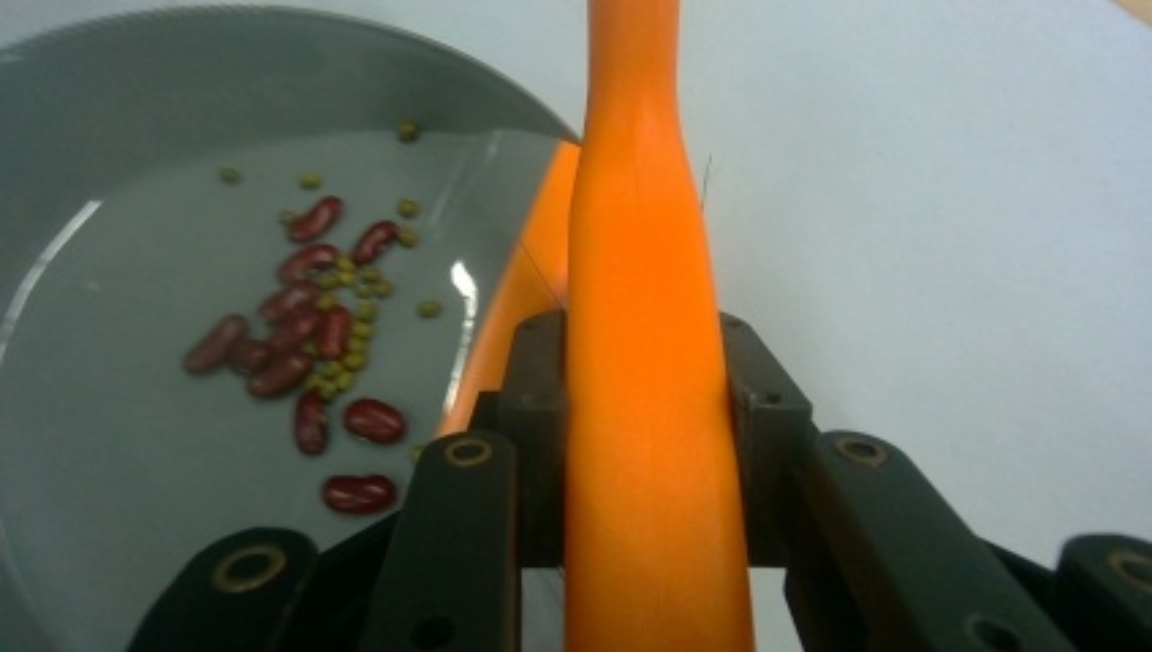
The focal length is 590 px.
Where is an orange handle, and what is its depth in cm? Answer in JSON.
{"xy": [653, 544], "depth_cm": 7.1}
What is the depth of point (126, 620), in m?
0.123
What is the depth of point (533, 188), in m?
0.172
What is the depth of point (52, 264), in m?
0.155
